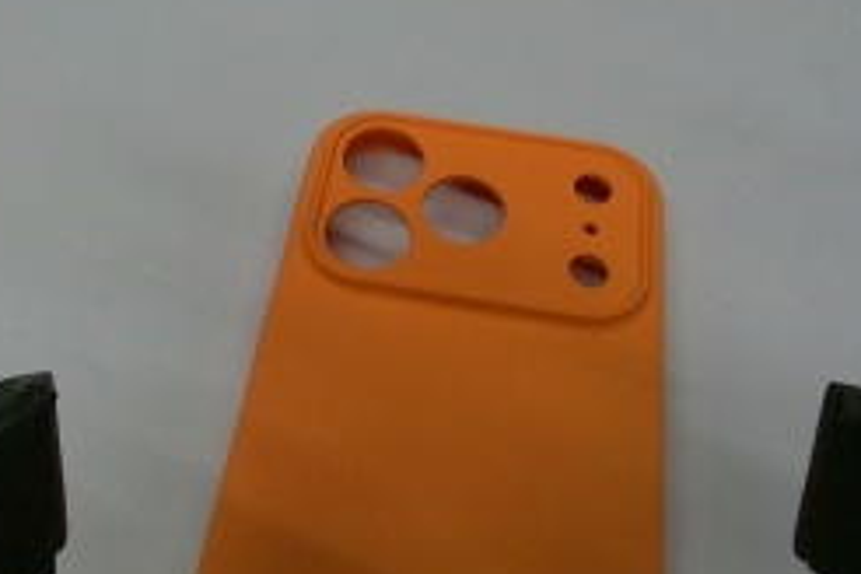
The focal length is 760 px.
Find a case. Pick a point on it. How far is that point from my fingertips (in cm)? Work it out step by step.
Where the fingertips would meet: pixel (414, 387), depth: about 11.2 cm
Case: pixel (470, 449), depth: about 13.5 cm
Ahead = object depth - fingertip depth = 13.5 - 11.2 = 2.3 cm
Right of the fingertips: about 1.2 cm
Down from the fingertips: about 1.2 cm
Total distance = sqrt(ahead^2 + right^2 + down^2) = sqrt(2.3^2 + 1.2^2 + 1.2^2) = 2.9 cm
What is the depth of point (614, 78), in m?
0.18
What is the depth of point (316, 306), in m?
0.15
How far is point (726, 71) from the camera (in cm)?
18.5
